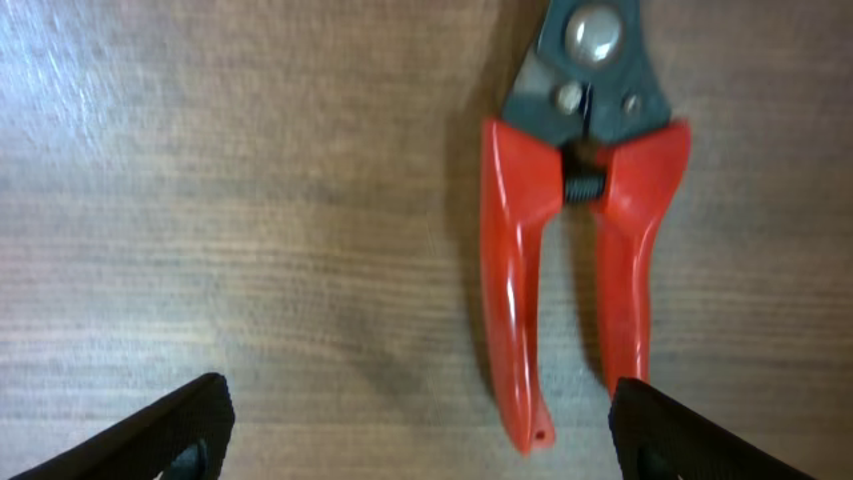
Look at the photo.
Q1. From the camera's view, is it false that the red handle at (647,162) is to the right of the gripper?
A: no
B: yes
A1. A

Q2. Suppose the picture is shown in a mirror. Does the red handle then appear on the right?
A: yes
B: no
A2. B

